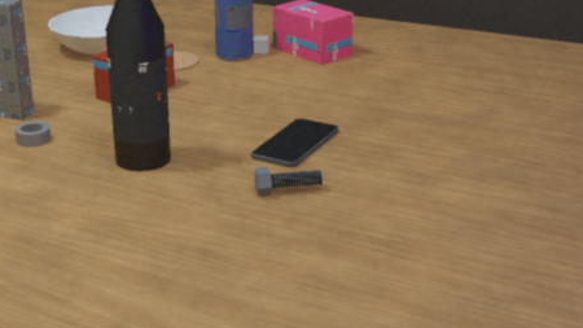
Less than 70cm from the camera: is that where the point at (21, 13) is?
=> No
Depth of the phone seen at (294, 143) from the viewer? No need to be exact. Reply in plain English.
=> In this image, the depth of the phone seen at (294, 143) is roughly 133cm.
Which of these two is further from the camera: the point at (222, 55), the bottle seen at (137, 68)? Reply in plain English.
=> Between the point at (222, 55) and the bottle seen at (137, 68), the one lying at greater depth is the point at (222, 55).
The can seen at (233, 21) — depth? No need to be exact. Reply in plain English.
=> From the lens, the can seen at (233, 21) is about 163cm away.
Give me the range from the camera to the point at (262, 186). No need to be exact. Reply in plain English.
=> From the lens, the point at (262, 186) is about 119cm away.
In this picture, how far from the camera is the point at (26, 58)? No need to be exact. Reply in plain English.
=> The point at (26, 58) is at a depth of 141cm.
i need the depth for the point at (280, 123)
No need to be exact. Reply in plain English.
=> The z-distance from the camera to the point at (280, 123) is 142cm.
